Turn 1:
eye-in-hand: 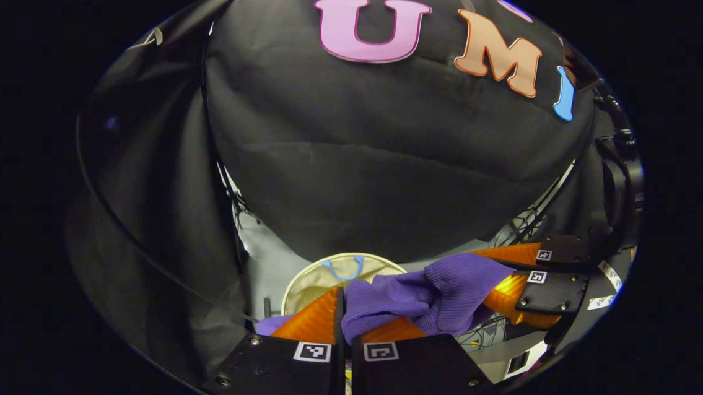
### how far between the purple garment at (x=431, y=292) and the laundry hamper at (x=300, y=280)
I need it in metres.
Around 0.338 m

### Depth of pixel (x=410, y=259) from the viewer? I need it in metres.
Around 0.809 m

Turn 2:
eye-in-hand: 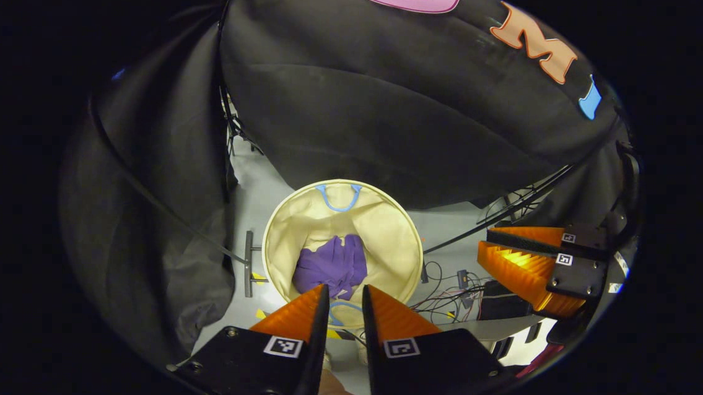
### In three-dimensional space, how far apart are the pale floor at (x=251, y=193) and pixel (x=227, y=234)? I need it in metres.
Around 0.206 m

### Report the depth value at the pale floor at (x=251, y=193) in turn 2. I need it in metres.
Around 0.713 m

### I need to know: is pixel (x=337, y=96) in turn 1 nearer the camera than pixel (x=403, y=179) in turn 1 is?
Yes

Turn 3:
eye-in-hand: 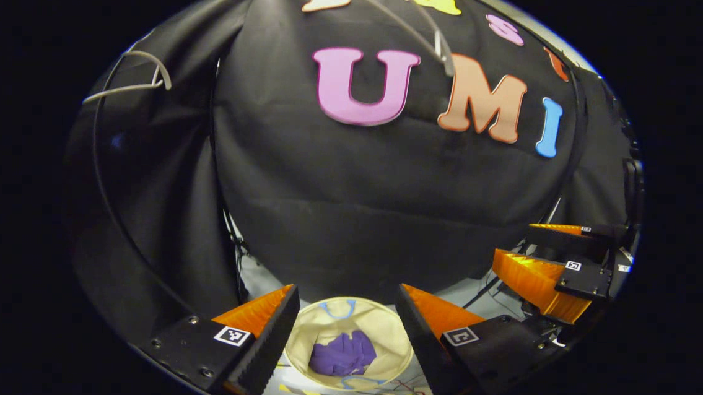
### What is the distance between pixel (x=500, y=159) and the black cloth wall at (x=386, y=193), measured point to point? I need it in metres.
Around 0.411 m

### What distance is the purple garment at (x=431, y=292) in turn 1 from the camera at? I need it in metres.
Around 0.125 m

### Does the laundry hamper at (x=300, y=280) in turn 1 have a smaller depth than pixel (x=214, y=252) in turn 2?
Yes

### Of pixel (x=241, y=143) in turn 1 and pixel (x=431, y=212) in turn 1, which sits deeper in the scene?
Pixel (x=431, y=212) in turn 1

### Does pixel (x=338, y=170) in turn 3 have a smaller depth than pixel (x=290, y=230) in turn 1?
Yes

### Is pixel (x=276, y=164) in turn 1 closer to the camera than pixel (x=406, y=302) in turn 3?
No

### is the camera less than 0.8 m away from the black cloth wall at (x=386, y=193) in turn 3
Yes

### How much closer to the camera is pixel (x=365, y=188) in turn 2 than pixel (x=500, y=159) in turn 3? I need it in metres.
0.097 m

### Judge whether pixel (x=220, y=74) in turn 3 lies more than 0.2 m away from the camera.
Yes

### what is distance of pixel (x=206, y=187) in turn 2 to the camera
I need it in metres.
Around 0.482 m

